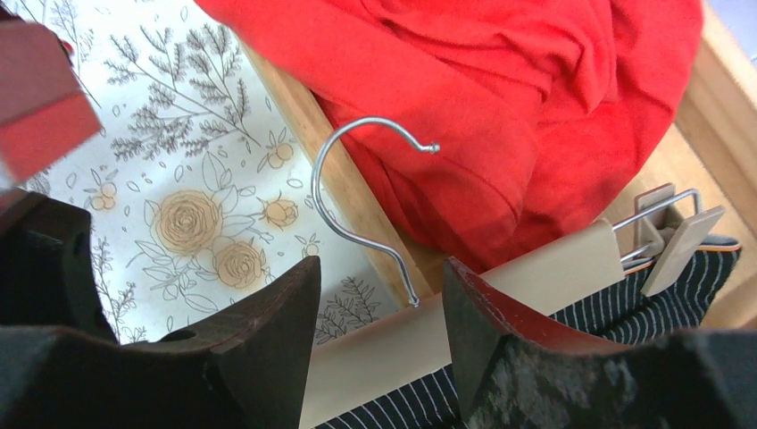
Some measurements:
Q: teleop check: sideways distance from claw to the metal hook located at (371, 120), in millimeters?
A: 5 millimetres left
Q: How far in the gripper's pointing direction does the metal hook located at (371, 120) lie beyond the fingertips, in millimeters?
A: ~78 millimetres
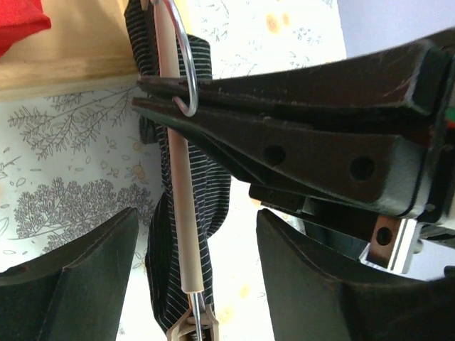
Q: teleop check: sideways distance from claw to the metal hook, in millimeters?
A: 3 millimetres left
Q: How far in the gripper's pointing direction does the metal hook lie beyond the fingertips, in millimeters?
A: ~28 millimetres
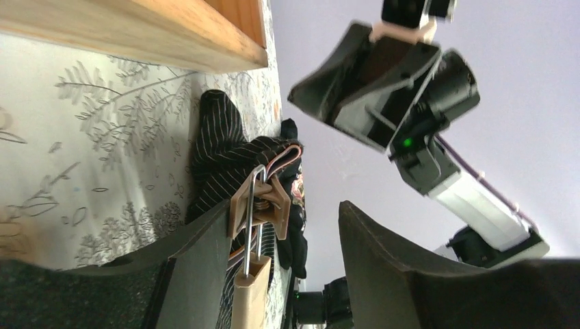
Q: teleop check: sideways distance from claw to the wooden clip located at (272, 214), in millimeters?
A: 7 millimetres left
